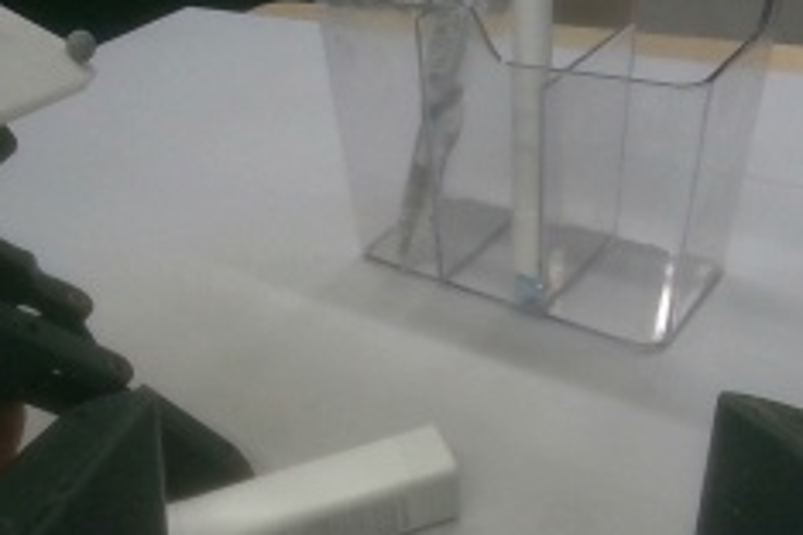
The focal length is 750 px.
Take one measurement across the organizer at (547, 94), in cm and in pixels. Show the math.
Real size ≈ 13.1 cm
Edge pixels: (348, 157), (746, 157)
Apparent size = 746 - 348 = 398 px
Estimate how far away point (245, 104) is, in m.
0.45
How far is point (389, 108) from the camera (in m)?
0.25
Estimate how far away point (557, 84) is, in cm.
20.3
